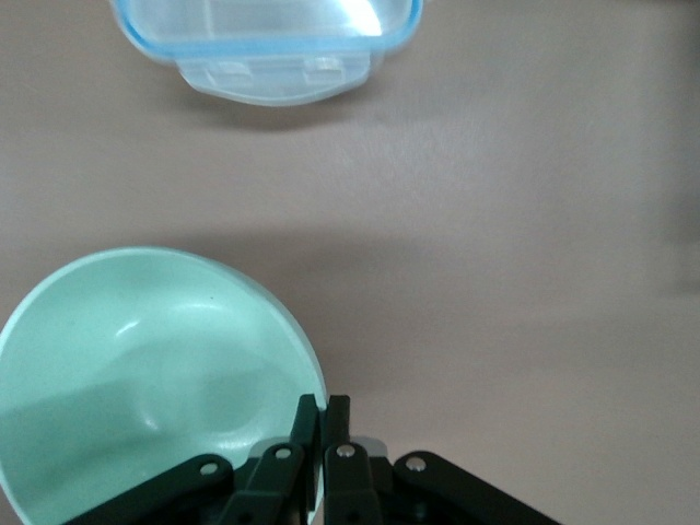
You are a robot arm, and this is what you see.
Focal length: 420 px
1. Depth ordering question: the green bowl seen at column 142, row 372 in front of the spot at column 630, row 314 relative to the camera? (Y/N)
Y.
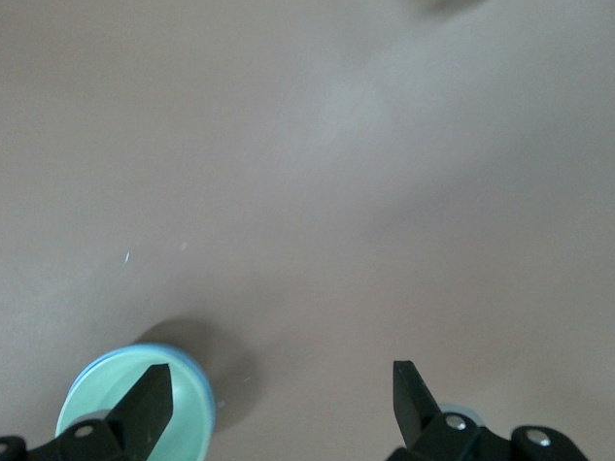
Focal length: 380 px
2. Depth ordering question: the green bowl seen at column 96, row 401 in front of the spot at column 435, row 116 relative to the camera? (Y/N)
Y.
